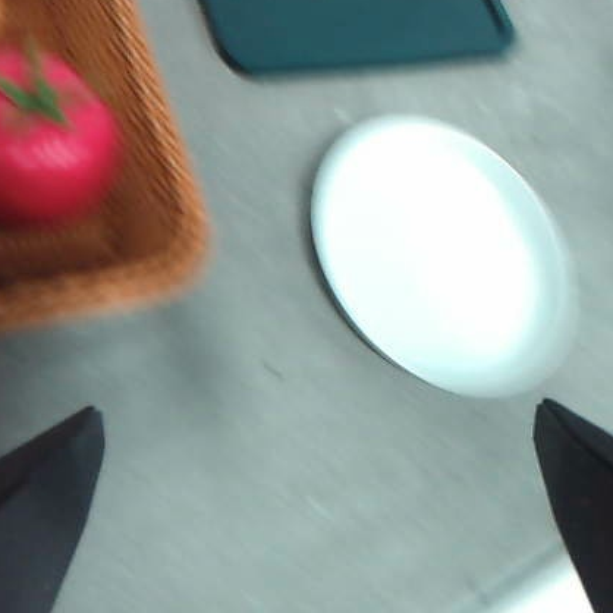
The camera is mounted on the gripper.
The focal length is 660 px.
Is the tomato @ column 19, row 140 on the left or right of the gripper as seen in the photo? Left.
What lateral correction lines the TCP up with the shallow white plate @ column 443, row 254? 8.0 cm to the right.
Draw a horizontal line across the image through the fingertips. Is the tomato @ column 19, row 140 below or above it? Above.
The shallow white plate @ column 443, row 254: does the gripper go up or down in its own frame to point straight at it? Down.
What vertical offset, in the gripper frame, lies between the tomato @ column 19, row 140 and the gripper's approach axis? 2.1 cm up.
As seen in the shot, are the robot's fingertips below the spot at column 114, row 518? No.
